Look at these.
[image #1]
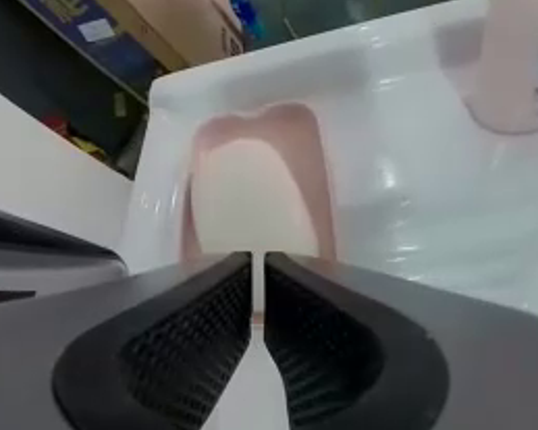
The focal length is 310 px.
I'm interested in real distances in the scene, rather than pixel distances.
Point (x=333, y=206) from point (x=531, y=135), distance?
12.0 centimeters
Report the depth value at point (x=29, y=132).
34.1 centimeters
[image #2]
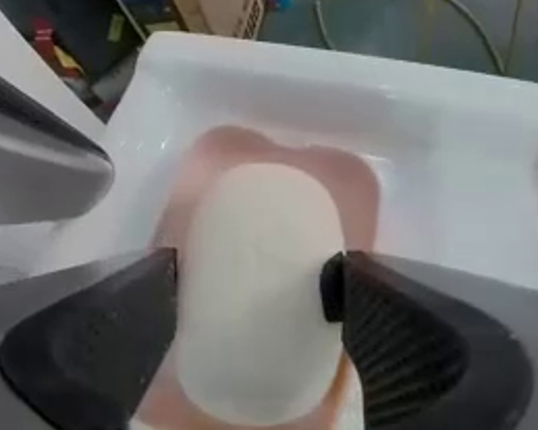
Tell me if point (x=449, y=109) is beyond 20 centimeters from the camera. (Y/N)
N
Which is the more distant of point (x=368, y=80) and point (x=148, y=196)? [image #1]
point (x=148, y=196)
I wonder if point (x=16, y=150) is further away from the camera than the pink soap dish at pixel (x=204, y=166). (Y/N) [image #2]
N
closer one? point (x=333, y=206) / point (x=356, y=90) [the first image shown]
point (x=333, y=206)
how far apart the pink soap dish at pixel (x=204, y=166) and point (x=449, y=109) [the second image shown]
11.3 centimeters
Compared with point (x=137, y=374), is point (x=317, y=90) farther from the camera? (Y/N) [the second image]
Y
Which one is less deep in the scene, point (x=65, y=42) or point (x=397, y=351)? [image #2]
point (x=397, y=351)
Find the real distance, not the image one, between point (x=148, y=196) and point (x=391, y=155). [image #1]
15.6 centimeters
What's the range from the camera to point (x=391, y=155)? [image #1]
17.5 centimeters
